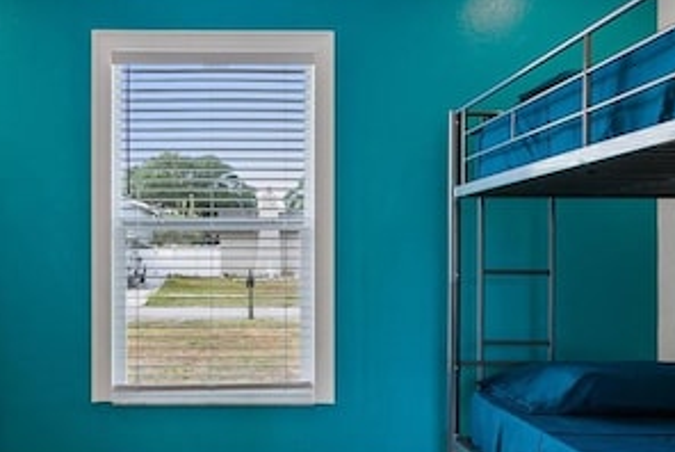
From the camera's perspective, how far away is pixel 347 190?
320cm

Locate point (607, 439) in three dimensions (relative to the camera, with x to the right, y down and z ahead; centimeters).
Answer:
(81, 67, 230)

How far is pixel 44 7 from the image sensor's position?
2.93 m

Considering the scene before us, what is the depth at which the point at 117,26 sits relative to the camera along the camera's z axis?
9.84 ft

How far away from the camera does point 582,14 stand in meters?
3.48

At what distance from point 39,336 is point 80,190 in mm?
705

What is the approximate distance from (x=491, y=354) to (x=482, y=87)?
4.05ft

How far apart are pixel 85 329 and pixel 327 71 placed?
163 centimetres

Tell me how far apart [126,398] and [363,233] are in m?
1.34

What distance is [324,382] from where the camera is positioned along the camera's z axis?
3.13 meters

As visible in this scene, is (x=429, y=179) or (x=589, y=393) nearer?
(x=589, y=393)

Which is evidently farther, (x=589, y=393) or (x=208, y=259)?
(x=208, y=259)

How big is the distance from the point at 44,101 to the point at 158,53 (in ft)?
1.88

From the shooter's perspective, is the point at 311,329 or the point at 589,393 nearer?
the point at 589,393

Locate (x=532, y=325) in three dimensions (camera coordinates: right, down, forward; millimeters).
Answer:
(857, 468, 3366)

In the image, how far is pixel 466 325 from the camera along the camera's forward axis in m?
3.32

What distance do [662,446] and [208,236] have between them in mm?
1896

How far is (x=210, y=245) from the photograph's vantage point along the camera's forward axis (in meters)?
3.14

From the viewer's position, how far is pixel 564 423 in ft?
8.15

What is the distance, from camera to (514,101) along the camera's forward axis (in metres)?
3.35

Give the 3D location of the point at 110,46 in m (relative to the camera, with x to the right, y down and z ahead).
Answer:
(-1.05, -0.83, 2.99)
